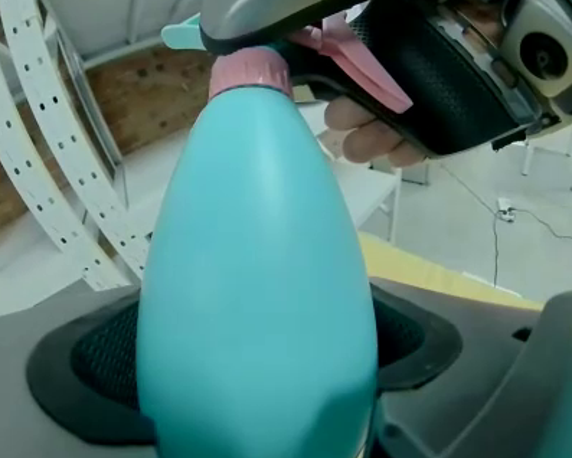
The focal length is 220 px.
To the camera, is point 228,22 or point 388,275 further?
point 388,275

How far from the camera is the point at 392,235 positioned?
121.5 cm

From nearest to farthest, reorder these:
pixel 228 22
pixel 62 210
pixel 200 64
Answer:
pixel 228 22 → pixel 62 210 → pixel 200 64

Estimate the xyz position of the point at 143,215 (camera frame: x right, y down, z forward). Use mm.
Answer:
(-228, -13, 308)

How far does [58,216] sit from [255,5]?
359 mm

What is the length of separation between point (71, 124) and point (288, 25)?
327 mm

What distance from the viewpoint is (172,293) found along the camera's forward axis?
0.206 ft

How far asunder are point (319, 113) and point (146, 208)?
1.439 ft

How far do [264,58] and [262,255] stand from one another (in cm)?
6.3

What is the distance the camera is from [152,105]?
70.4 centimetres

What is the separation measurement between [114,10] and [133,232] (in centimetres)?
56.0

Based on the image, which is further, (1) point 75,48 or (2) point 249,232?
(1) point 75,48

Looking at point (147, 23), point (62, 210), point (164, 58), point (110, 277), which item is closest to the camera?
point (62, 210)

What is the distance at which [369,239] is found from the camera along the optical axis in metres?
0.546

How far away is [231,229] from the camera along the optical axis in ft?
0.200

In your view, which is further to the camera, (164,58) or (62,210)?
(164,58)

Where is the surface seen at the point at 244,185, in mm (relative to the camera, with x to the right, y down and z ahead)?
(-12, -13, 63)

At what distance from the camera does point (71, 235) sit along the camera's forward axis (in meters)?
0.234

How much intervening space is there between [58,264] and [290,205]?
0.394 metres

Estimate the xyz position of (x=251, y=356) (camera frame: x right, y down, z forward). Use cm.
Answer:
(-0.8, 3.4, 5.7)

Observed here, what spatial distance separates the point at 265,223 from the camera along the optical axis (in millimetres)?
61

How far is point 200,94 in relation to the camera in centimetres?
82.0

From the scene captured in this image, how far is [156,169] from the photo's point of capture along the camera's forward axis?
438 mm
